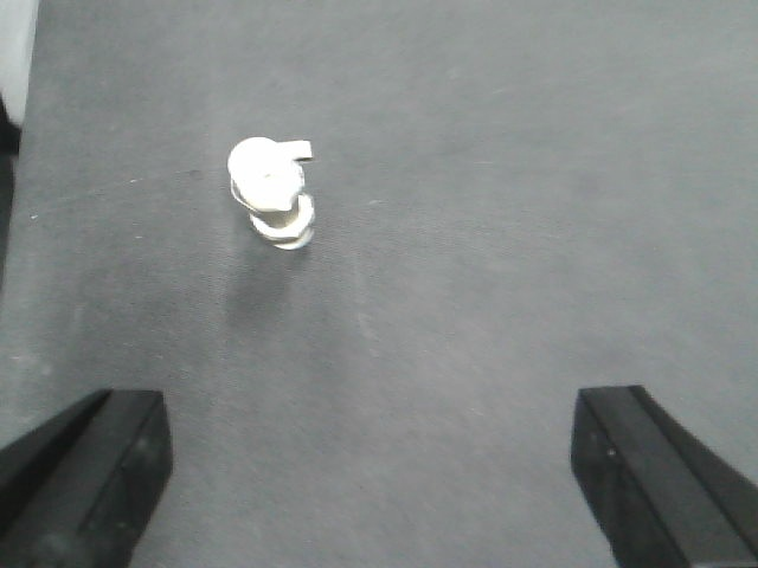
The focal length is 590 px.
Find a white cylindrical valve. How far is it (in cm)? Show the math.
Position in the image: (264, 168)
Edges: (232, 195), (303, 192)
Span in pixels = √((303 − 232)² + (195 − 192)²) = 71 px
Physical span ≈ 4.2 cm
Distance from the camera = focal length × physical span / span in pixels = 590 × 4.2 / 71 = 34.9 cm
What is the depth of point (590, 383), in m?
0.377
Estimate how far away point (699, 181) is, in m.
0.422
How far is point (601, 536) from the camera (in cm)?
34.9
